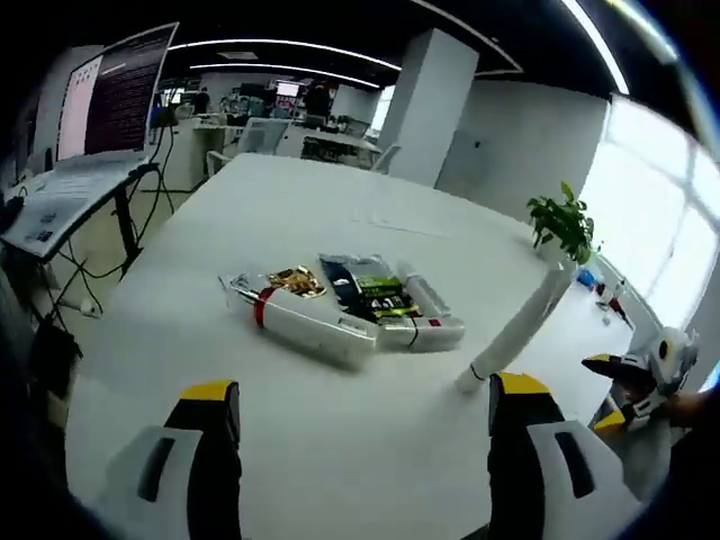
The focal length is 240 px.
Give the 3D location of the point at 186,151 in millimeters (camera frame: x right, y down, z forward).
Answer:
(-1740, -1157, 1620)

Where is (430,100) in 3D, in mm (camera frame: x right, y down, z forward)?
(812, -2084, 2313)

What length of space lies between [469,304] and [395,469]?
31.5 centimetres

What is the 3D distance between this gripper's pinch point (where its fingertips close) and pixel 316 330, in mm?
111

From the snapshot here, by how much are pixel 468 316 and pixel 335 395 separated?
0.261 meters

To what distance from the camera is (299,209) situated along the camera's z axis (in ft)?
1.701

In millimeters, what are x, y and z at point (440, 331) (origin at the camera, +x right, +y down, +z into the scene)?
(95, 76, 279)

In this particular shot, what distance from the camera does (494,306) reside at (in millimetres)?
417

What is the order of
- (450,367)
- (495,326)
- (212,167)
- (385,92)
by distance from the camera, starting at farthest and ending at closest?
(385,92) → (212,167) → (495,326) → (450,367)

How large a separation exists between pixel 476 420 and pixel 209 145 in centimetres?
294.2

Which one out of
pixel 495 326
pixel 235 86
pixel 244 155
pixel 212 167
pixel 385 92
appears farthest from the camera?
pixel 385 92

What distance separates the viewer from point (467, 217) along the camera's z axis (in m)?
0.923

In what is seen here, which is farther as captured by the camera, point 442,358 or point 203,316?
point 442,358

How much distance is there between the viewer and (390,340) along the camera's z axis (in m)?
0.269

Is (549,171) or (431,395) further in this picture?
(549,171)

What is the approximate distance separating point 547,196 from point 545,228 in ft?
6.083

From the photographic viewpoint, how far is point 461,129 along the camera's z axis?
3.193m

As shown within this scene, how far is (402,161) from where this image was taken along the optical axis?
9.151 feet

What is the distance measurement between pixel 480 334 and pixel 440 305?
0.097m

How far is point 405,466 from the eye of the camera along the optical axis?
6.26 inches

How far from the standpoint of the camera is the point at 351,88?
4.602 m

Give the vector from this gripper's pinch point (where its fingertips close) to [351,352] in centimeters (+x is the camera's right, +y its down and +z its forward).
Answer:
(-1.0, 3.3, 10.5)

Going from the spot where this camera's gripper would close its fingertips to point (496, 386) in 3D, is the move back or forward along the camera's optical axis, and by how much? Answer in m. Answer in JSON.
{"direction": "back", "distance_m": 0.034}

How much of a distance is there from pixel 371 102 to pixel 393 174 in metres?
3.626

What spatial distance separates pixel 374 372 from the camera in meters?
0.241

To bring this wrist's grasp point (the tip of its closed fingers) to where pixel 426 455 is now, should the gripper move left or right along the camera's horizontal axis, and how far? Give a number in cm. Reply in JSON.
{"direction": "right", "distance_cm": 6.2}

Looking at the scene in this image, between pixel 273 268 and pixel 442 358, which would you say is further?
pixel 273 268
